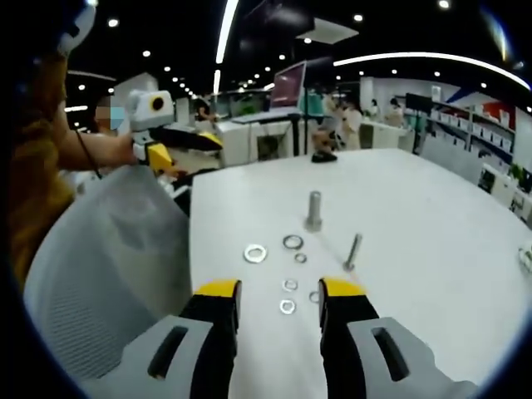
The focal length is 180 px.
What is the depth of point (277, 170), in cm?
55.8
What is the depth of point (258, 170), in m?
0.567
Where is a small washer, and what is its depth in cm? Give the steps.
Location: (293, 241)
Edges: (282, 240), (303, 243)
Size in pixels = sqrt((303 - 282)^2 + (243 - 240)^2) = 21 px
Actual size ≈ 3.3 cm
Distance = focal length * actual size / size in pixels = 180 * 3.3 / 21 = 28.3 cm
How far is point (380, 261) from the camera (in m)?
0.217
